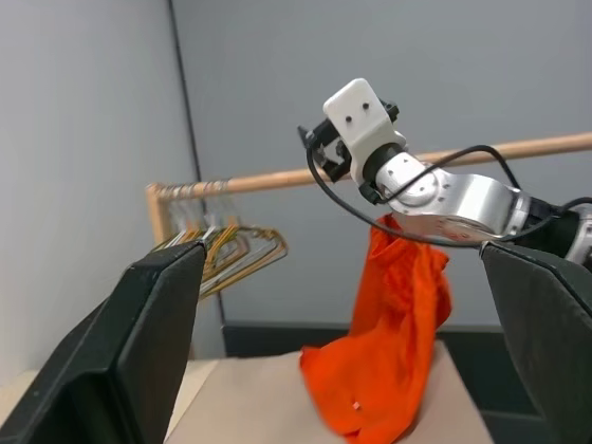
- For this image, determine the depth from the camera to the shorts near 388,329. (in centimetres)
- ~64.3 centimetres
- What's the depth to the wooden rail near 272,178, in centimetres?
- ~72.5 centimetres
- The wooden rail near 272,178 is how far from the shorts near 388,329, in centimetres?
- ~31.6 centimetres
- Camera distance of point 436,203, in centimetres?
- ~35.8 centimetres
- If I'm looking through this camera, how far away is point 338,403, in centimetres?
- ~53.9 centimetres
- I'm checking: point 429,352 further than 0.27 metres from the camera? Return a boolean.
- true
